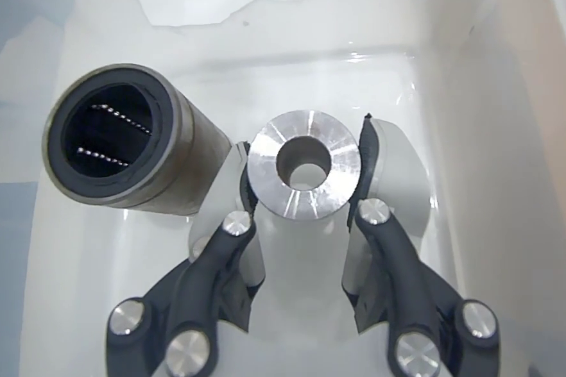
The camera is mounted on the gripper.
From where the picture was taken, the short silver bushing located at (327, 139) is about 4 inches away.
The dark-cored linear bearing located at (115, 139) has a depth from the camera of 5 inches.
